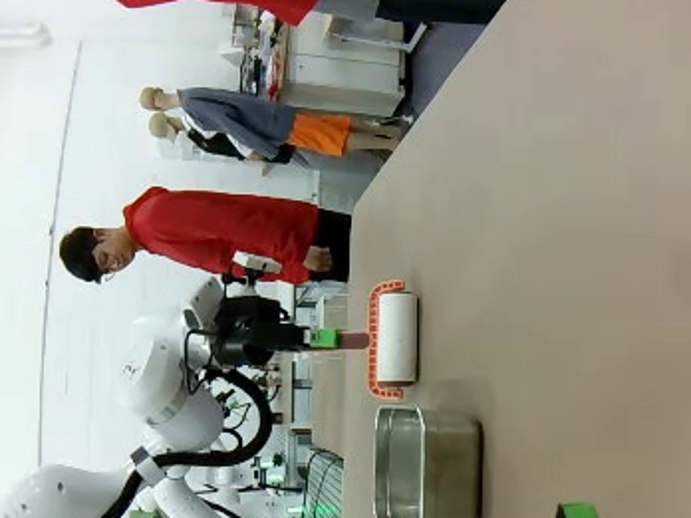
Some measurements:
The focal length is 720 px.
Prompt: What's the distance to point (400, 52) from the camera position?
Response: 4.21 m

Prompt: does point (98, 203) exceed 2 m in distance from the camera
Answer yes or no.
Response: yes

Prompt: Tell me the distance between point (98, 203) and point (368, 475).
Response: 4.22 m

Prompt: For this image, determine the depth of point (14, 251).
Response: 4.49 m

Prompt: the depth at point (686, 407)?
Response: 0.32 m

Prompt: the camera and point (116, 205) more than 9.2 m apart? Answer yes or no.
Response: no

